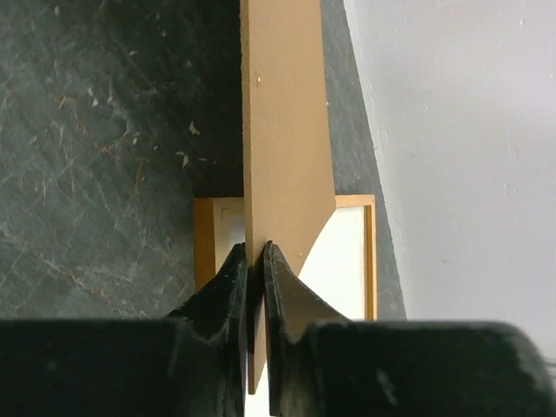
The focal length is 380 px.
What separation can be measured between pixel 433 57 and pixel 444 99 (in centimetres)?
6.0

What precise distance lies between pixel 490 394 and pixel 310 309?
54 mm

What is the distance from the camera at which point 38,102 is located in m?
0.18

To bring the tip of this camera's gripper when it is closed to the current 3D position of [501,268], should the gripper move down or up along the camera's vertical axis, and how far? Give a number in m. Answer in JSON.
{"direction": "down", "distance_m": 0.084}

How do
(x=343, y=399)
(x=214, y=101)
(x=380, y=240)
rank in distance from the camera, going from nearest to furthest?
1. (x=343, y=399)
2. (x=214, y=101)
3. (x=380, y=240)

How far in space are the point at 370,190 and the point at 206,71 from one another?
0.36 meters

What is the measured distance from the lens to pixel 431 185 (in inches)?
24.38

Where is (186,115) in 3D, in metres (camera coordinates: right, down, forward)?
(-0.065, -0.066, 0.261)

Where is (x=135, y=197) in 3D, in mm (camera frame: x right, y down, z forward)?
(-87, -7, 225)

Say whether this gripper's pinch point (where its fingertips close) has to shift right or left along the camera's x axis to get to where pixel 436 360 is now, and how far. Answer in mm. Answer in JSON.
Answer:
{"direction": "right", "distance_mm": 22}

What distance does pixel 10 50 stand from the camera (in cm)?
16.8

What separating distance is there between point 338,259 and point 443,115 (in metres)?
0.28

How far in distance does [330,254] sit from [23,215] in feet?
1.08

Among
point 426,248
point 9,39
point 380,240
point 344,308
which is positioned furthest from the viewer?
point 426,248

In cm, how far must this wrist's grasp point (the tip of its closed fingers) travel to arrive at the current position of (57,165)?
11.7

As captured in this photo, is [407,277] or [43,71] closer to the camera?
[43,71]

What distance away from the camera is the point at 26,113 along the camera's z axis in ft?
0.57

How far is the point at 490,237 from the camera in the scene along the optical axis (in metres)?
0.62

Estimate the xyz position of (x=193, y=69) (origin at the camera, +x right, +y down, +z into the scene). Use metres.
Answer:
(-0.061, -0.100, 0.267)

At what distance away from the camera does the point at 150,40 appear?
9.28 inches

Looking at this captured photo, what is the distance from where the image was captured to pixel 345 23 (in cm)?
50.7

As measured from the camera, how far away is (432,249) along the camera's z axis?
68.1cm

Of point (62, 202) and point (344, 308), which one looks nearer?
point (62, 202)

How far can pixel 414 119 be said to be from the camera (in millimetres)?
575

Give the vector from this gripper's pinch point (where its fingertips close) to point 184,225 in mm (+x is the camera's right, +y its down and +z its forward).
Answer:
(-57, -5, 110)

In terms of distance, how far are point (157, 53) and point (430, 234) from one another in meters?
0.57

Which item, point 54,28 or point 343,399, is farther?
point 54,28
